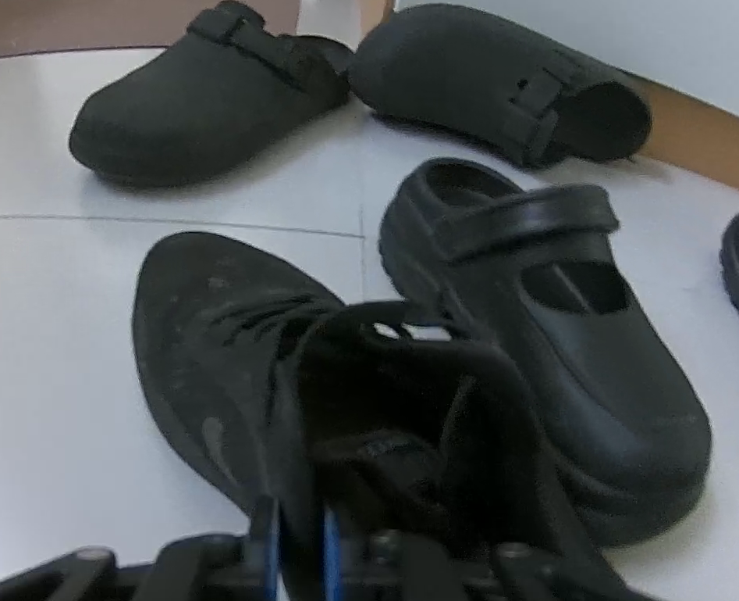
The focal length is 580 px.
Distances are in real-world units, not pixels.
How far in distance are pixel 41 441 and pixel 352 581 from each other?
0.720 ft

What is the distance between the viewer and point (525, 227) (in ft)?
0.836

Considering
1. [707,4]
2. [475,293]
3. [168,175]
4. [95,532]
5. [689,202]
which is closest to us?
[95,532]

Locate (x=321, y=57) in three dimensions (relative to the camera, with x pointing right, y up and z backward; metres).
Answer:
(-0.035, 0.202, -0.447)

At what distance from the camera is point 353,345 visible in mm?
158

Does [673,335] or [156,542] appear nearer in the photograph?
[156,542]

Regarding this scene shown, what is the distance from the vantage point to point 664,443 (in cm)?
22.4

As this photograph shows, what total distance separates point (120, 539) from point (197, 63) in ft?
1.056

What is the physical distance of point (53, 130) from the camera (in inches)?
16.77

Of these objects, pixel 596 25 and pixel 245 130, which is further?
pixel 596 25

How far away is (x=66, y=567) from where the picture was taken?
73 mm

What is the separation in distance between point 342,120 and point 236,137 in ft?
0.435

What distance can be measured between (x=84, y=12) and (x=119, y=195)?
46.3 cm

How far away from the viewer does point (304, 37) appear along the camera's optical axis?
518 mm

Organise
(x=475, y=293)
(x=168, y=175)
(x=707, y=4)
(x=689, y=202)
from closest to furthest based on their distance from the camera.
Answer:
(x=475, y=293) < (x=168, y=175) < (x=707, y=4) < (x=689, y=202)

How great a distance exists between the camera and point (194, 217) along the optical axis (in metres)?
0.368

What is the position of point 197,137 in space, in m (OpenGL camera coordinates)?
(-0.112, 0.112, -0.364)

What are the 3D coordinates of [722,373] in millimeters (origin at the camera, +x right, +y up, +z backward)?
(261, -44, -363)

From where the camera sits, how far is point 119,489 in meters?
0.231

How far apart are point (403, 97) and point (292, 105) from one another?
0.096 m

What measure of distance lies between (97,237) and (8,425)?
145 mm

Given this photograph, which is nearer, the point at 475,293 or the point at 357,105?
the point at 475,293

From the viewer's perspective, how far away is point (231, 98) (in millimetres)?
382
